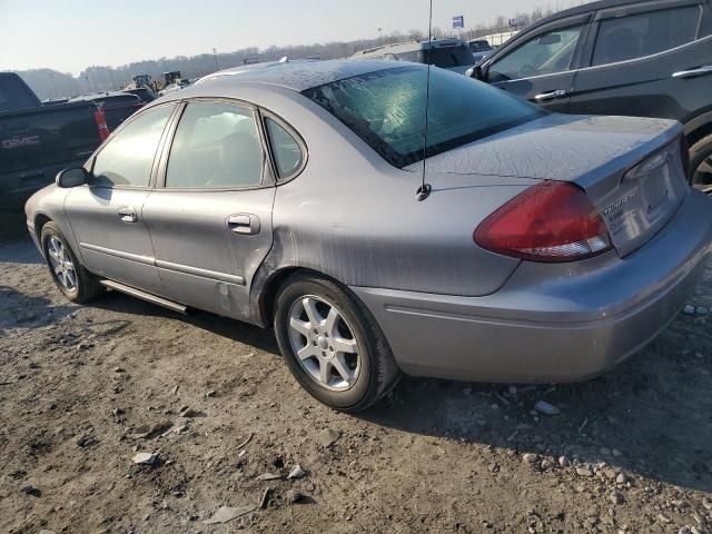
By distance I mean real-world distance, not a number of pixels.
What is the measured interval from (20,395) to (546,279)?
3146mm

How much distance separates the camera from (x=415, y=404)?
298cm

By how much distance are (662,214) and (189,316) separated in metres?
3.05

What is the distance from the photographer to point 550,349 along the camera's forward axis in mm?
2234

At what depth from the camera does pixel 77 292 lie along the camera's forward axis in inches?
194

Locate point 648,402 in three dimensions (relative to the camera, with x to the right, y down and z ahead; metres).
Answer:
(1.31, 0.61, 2.73)

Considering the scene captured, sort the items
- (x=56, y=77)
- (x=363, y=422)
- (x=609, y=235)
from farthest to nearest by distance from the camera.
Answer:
1. (x=56, y=77)
2. (x=363, y=422)
3. (x=609, y=235)

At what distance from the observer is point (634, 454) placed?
243 cm

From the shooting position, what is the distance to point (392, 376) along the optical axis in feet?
9.07

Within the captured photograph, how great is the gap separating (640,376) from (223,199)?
2.26 metres

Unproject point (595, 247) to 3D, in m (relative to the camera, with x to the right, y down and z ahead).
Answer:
(0.88, -0.07, 2.23)

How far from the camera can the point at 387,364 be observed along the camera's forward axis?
2711mm

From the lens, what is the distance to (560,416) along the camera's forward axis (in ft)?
8.95

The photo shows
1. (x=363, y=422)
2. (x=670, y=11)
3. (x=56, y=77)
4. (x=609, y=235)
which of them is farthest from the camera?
(x=56, y=77)

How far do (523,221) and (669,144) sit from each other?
3.42ft

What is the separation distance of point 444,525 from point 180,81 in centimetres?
2749

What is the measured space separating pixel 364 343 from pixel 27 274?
4791 mm

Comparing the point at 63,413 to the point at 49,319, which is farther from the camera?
the point at 49,319

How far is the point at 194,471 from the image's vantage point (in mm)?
2732

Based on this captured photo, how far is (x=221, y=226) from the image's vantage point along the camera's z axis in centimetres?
318

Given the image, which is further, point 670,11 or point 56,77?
point 56,77

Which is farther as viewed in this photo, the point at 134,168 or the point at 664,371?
the point at 134,168

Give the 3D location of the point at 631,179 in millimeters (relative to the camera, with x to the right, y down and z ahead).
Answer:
(1099, -348, 2426)
